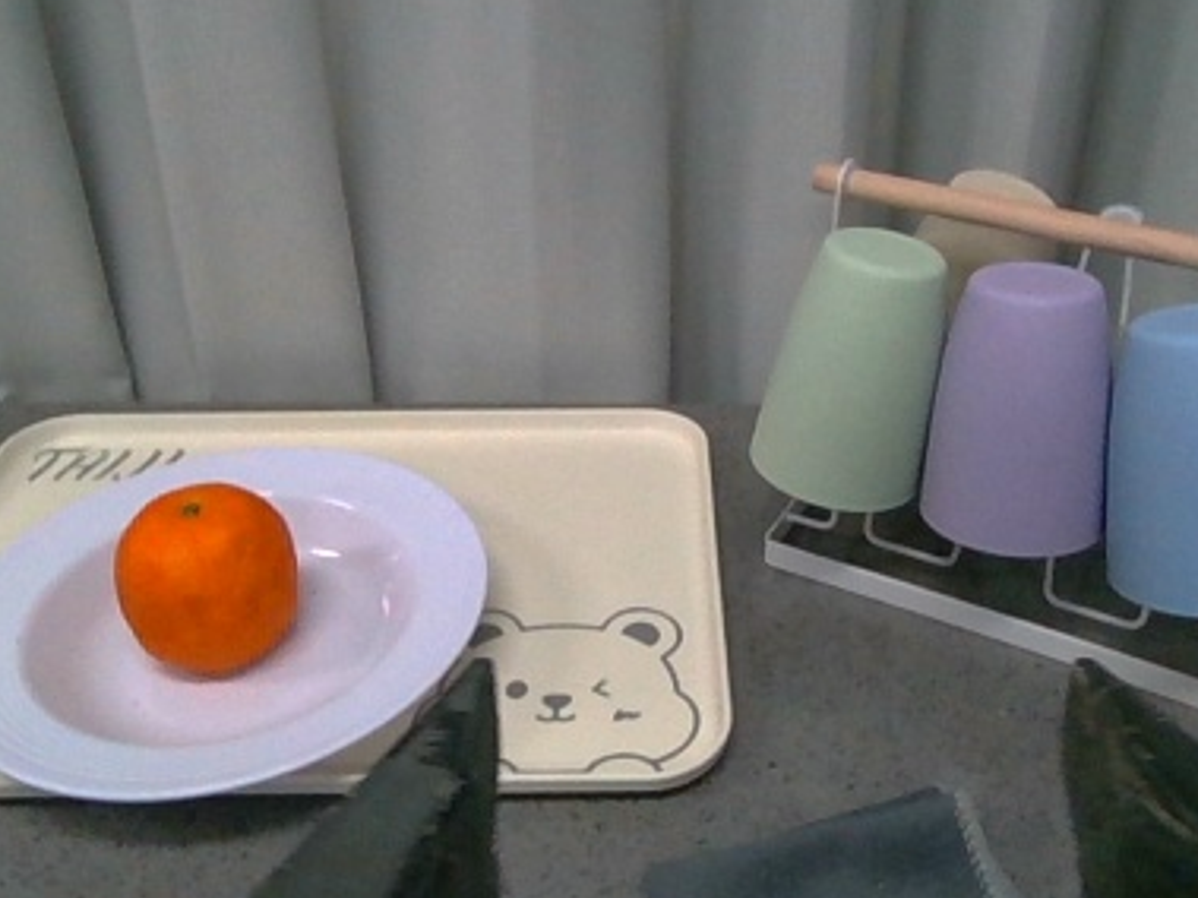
teleop here, will the orange fit between the pads at 140 mm open? Return a boolean.
=> true
Say which is more distant from the camera: the orange or the tray at (592,501).
=> the tray
